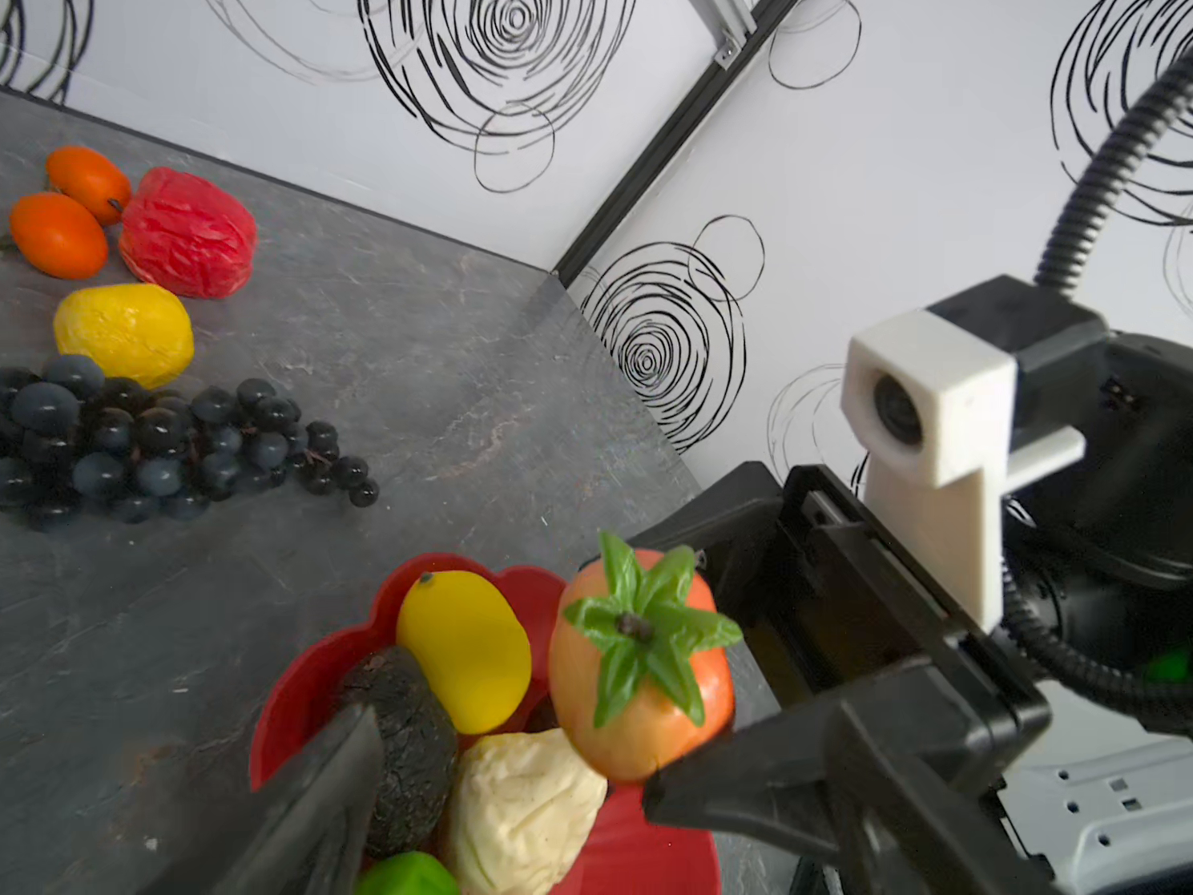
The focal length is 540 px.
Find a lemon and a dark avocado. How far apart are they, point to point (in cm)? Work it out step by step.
Lemon: at (466, 649), depth ≈ 26.3 cm
Dark avocado: at (411, 731), depth ≈ 22.5 cm
Gap in the image plane ≈ 2.2 cm
Depth gap = 26.3 - 22.5 = 3.8 cm
Straight-line distance = √(gap in the image plane² + depth gap²) = √(2.2² + 3.8²) = 4.4 cm
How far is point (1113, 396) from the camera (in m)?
0.170
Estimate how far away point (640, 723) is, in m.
0.132
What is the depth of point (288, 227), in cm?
48.6
